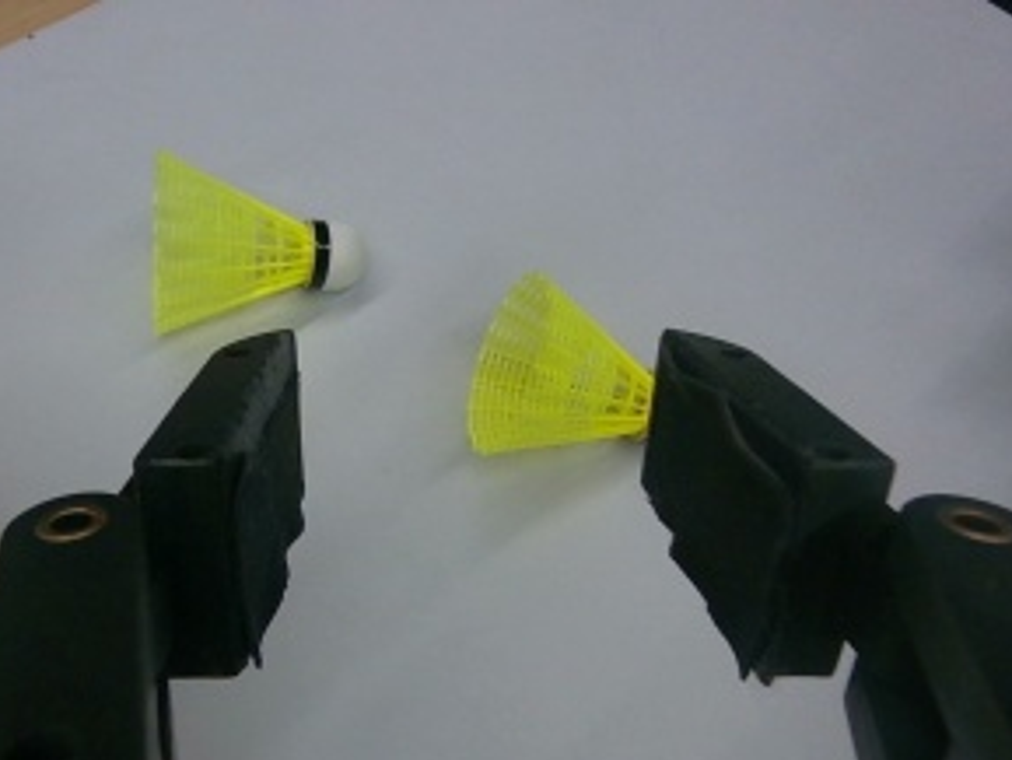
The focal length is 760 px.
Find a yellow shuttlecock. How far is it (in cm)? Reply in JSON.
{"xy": [239, 253], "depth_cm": 26.5}
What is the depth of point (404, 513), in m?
0.269
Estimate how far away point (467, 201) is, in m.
0.327
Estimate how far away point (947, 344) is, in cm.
31.2
